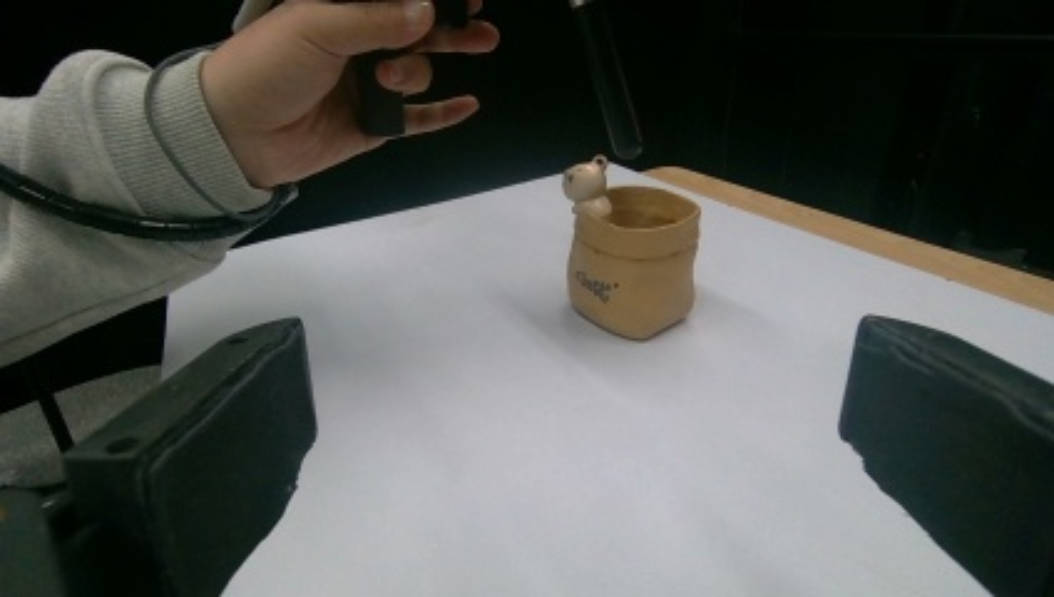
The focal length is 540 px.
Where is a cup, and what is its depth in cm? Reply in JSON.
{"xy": [632, 262], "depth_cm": 31.7}
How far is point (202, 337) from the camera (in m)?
0.372
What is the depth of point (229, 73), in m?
0.247
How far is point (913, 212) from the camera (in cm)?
134.6
